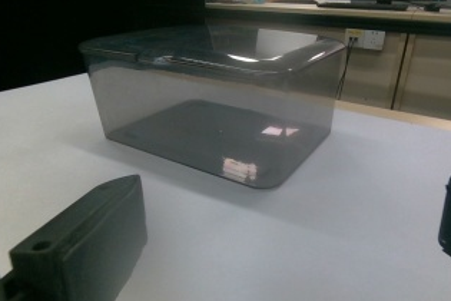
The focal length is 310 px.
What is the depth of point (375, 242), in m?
0.214
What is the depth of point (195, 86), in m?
0.249
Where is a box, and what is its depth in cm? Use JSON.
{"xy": [216, 101], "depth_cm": 24.5}
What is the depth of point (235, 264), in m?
0.197
